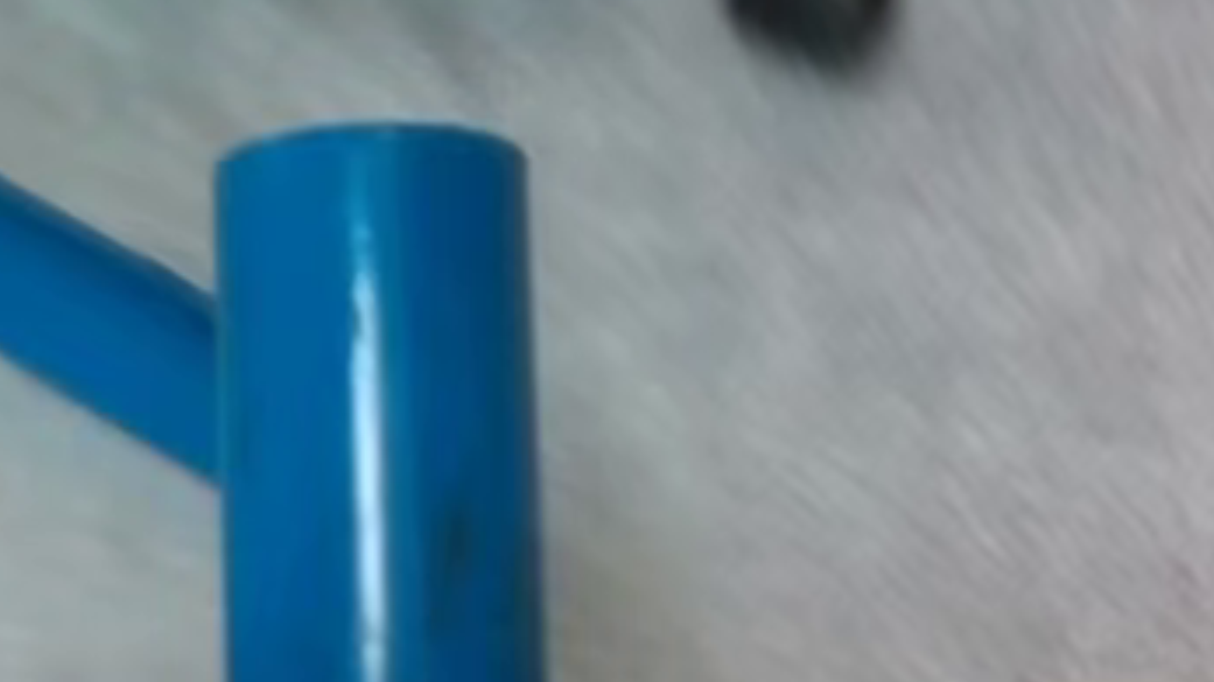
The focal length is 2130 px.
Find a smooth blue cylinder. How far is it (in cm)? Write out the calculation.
Location: (383, 547)
Edges: (230, 652), (544, 644)
Size in the image = √((544 − 230)² + (652 − 644)²) = 314 px
Physical size ≈ 1.4 cm
Distance = focal length × physical size / size in the image = 2130 × 1.4 / 314 = 9.5 cm
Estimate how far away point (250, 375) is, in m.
0.10
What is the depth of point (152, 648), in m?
0.25
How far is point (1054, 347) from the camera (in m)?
0.22
